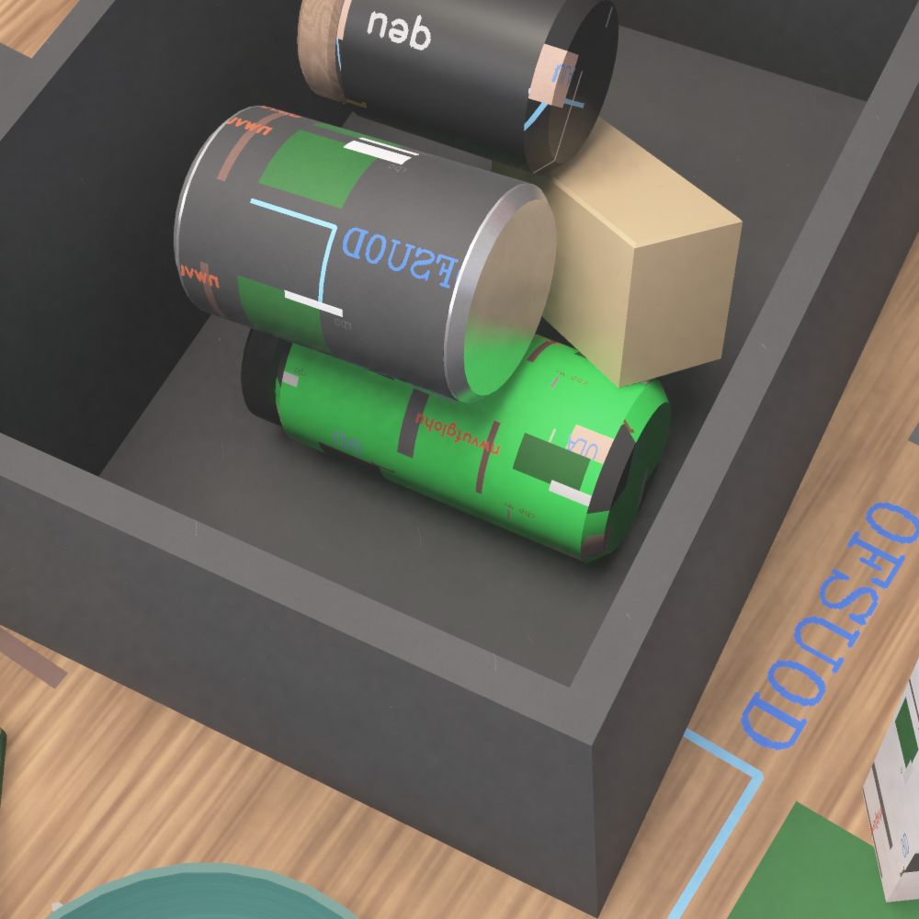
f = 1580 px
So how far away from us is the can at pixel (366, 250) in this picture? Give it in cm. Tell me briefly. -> Somewhere near 49.2 cm.
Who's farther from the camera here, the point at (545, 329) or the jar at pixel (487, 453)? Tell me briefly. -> The point at (545, 329) is further away.
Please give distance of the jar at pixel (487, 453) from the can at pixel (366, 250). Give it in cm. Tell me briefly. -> Roughly 9.2 cm.
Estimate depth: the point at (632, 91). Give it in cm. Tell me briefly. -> Its depth is about 70.1 cm.
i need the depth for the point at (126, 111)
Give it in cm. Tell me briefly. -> About 54.9 cm.
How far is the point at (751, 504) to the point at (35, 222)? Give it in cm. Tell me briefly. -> It's about 25.1 cm.
